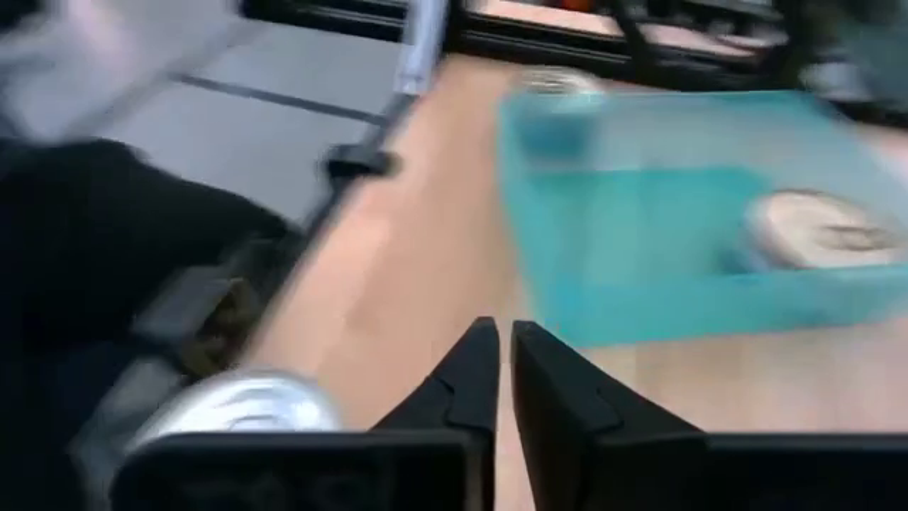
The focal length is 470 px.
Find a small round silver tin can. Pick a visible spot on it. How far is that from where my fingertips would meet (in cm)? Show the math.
Where the fingertips would meet: pixel (502, 337), depth ≈ 10.9 cm
Small round silver tin can: pixel (247, 399), depth ≈ 20.8 cm
Ahead = object depth - fingertip depth = 20.8 - 10.9 = 9.9 cm
Right of the fingertips ≈ -10.5 cm
Down from the fingertips ≈ 4.5 cm
Distance = sqrt(ahead^2 + right^2 + down^2) = sqrt(9.9^2 + (-10.5)^2 + 4.5^2) = 15.1 cm
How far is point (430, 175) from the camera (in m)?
0.377
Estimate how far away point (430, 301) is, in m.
0.294
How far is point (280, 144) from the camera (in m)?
1.710
